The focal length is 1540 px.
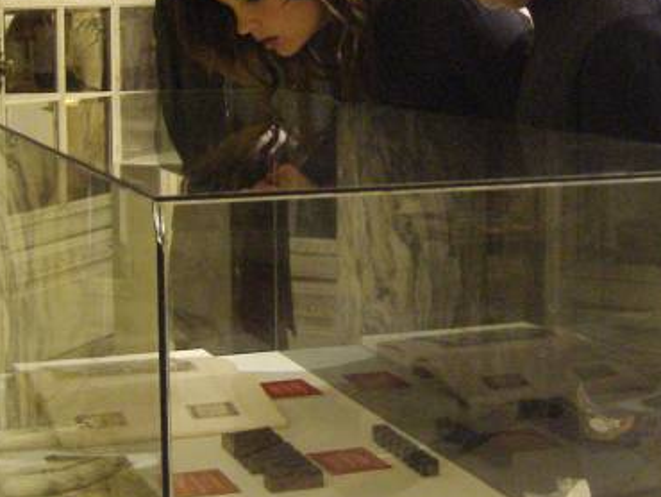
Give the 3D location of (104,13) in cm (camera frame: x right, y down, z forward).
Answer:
(-91, -95, 626)

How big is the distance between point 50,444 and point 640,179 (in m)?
0.78

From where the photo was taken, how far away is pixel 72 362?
165cm

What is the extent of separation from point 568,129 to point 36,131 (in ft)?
2.20

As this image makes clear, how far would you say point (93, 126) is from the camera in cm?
199

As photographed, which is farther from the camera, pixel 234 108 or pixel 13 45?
pixel 13 45

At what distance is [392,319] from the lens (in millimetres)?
1412

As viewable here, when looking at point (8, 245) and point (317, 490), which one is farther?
point (8, 245)

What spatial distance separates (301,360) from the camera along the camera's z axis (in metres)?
1.41

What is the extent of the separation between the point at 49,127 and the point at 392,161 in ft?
2.19

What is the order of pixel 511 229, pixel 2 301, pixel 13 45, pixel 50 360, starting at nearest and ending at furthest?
pixel 511 229 < pixel 50 360 < pixel 2 301 < pixel 13 45

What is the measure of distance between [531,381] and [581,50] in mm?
523

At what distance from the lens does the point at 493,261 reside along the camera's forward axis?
1.35 meters

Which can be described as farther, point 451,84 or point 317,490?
point 451,84

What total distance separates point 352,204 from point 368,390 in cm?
23

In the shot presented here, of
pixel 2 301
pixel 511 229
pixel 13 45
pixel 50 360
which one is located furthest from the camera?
pixel 13 45

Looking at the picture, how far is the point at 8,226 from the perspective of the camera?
2.06 metres

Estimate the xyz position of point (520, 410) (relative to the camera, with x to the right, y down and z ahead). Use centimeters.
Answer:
(18, 15, 142)

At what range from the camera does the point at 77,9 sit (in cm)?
608

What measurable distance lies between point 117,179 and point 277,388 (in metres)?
0.24

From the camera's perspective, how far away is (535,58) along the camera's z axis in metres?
1.92

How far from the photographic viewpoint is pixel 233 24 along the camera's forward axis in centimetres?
252

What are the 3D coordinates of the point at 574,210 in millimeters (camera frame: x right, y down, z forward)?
(211, -33, 1324)
